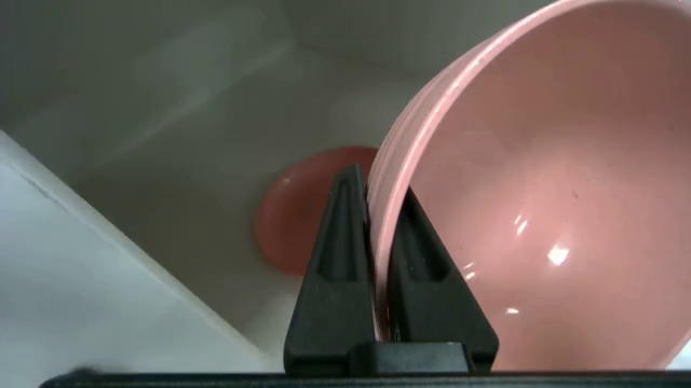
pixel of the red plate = (294, 220)
